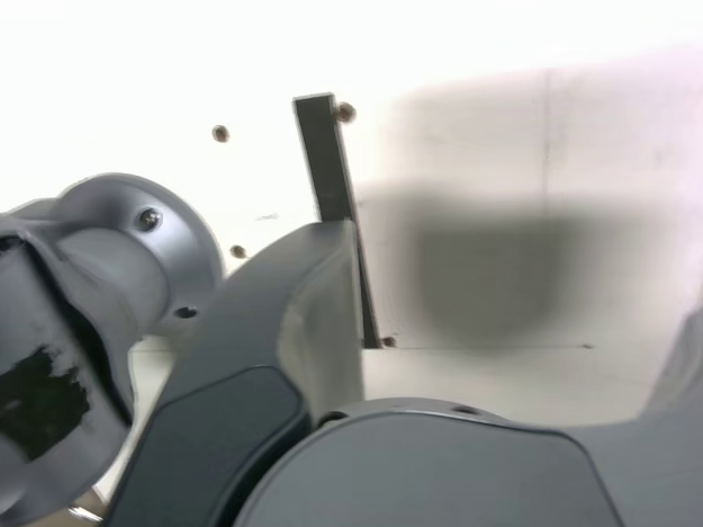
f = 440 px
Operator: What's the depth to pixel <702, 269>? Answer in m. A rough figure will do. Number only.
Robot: 0.21
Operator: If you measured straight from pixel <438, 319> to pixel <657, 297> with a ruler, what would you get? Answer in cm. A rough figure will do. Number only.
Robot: 11
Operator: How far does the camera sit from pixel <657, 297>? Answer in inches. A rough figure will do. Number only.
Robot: 9
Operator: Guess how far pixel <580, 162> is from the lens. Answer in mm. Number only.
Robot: 197
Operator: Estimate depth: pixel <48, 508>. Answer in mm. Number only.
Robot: 175
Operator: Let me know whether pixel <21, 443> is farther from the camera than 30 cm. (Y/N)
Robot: N
